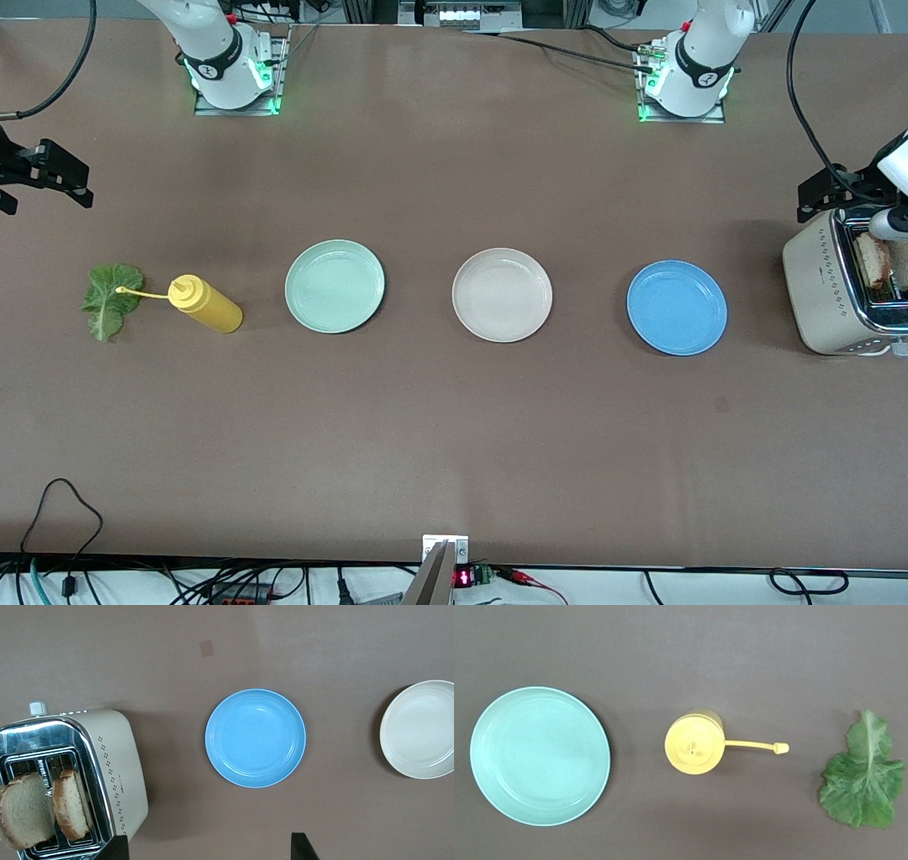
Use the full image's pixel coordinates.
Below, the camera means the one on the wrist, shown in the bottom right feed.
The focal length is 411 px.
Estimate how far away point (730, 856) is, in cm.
60.9
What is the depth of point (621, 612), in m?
0.573
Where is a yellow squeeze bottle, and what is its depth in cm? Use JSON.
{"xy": [693, 744], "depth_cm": 41.7}
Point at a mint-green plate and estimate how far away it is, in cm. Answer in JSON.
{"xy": [539, 754], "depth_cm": 59.0}
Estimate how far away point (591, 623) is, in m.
0.575
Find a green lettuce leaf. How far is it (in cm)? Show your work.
Location: (864, 782)
Endpoints: (850, 827), (877, 717)
Size in the image = √((877 - 850)² + (827 - 717)²) = 113 px
Actual size ≈ 16.2 cm
Distance = focal length × actual size / size in the image = 411 × 16.2 / 113 = 58.9 cm
